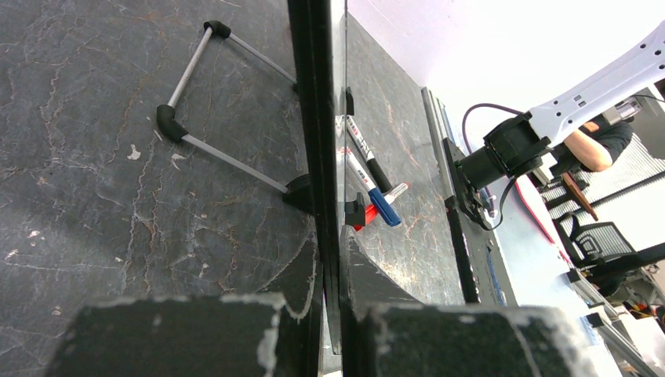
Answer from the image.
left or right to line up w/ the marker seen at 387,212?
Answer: right
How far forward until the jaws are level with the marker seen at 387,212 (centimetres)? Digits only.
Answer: 10.9
